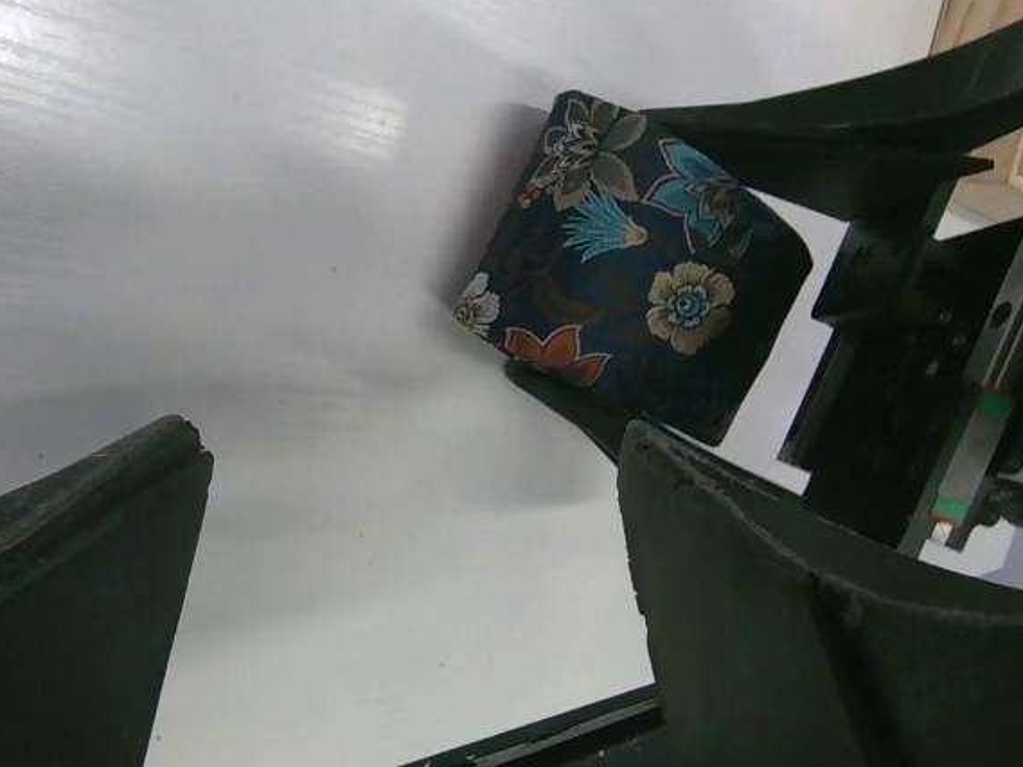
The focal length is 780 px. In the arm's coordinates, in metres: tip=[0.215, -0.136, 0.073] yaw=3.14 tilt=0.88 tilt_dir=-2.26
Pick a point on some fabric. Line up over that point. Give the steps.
Fabric: at (637, 282)
Where the gripper would land: (261, 357)
Gap right in the picture ≈ 0.080 m
Gap up in the picture ≈ 0.018 m
Picture right, in the arm's axes = (cos(yaw), sin(yaw)) = (cos(3.14), sin(3.14)) = (-1.000, 0.002)
Picture up, in the arm's axes = (-sin(yaw), cos(yaw)) = (-0.002, -1.000)
Move = gap right · picture right + gap up · picture up = 0.080 · (-1.000, 0.002) + 0.018 · (-0.002, -1.000) = (-0.080, -0.018) m
Target = tip + move = (0.215, -0.136) + (-0.080, -0.018) = (0.135, -0.154) m
Length of the move = √((-0.080)² + (-0.018)²) = 0.082 m
Lined up to begin with (within 0.02 m)? 0.082 ≥ 0.02, so no
